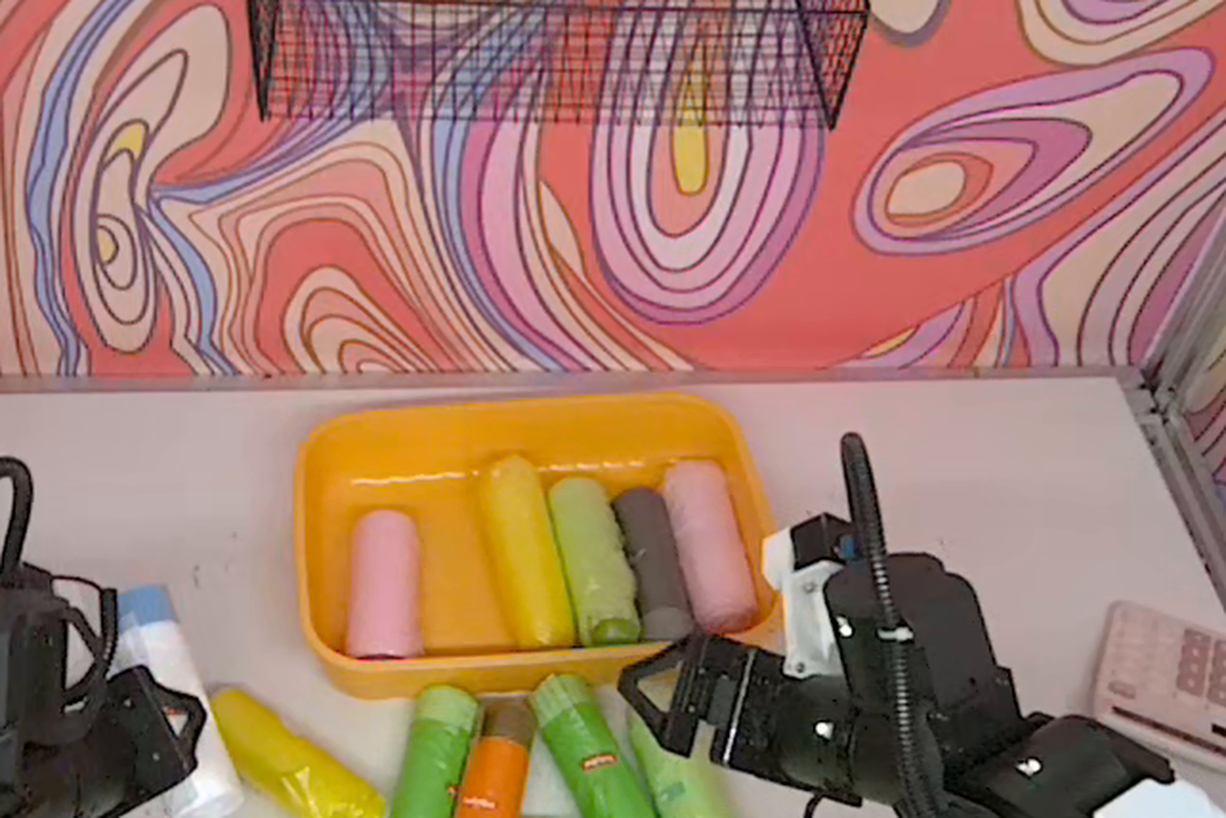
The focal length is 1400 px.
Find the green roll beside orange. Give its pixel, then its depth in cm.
(432, 774), 94.8 cm
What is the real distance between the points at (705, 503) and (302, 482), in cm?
31.2
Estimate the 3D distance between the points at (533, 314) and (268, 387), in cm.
24.5
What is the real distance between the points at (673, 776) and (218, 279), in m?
0.563
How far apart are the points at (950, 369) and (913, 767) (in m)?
0.736
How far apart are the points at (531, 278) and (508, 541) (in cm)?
25.4
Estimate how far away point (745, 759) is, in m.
0.730
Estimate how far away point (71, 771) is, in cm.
68.3
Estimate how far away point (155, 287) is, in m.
1.184
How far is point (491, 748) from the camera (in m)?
0.955
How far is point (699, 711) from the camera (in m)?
0.738
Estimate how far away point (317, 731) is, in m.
1.007
